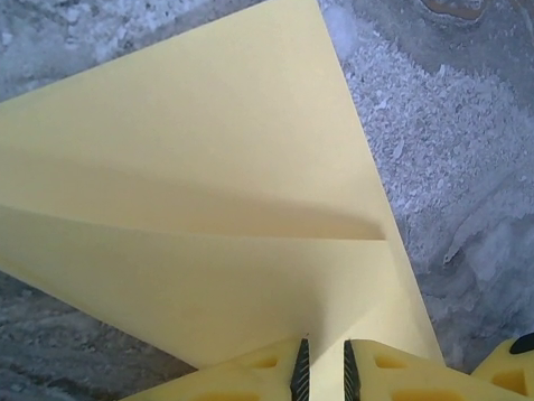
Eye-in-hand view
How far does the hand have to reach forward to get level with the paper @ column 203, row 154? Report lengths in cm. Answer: That'd be 1.1 cm.
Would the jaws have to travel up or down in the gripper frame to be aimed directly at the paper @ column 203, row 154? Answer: The gripper should go up.
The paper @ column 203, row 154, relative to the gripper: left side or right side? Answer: Should be left.
